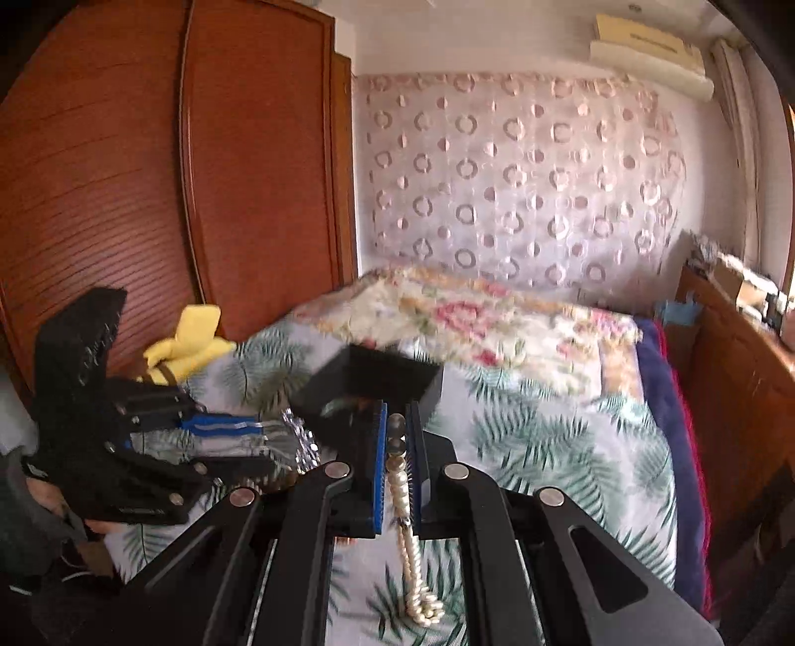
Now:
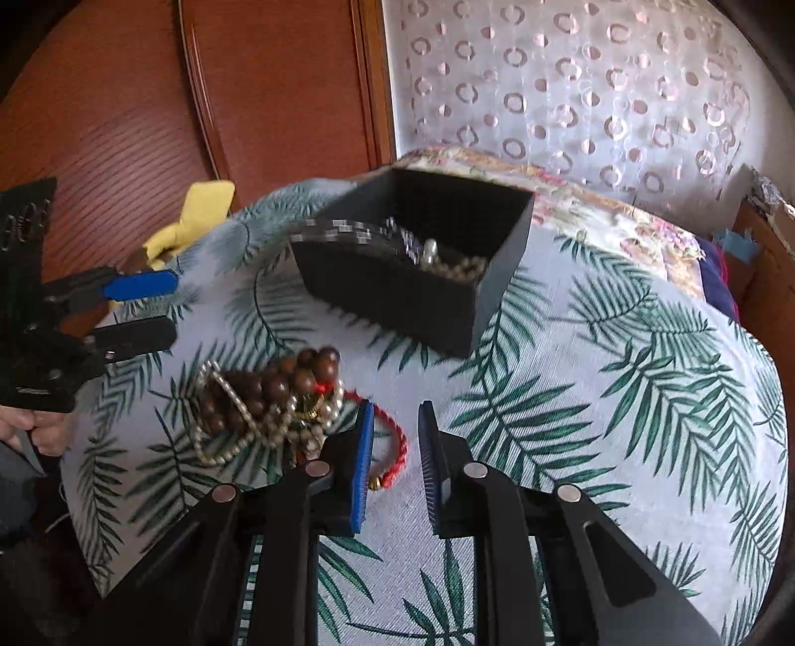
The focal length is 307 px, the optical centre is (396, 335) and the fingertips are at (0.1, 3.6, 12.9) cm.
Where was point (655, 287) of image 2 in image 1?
[540, 407]
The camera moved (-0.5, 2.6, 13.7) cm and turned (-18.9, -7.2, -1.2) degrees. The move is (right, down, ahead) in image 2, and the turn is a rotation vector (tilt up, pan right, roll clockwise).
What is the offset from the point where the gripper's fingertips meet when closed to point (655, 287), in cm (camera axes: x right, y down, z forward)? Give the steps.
In image 1: (540, 407)
Lens distortion: too large to triangulate
Estimated depth ≈ 19.7 cm
Right of the camera ≈ 23.0 cm
Down from the camera ≈ -4.3 cm
Offset = (right, down, depth) − fingertips = (23.0, -4.3, 19.7) − (0.1, 3.6, 12.9) = (22.9, -7.9, 6.8) cm
Between the fingers? no
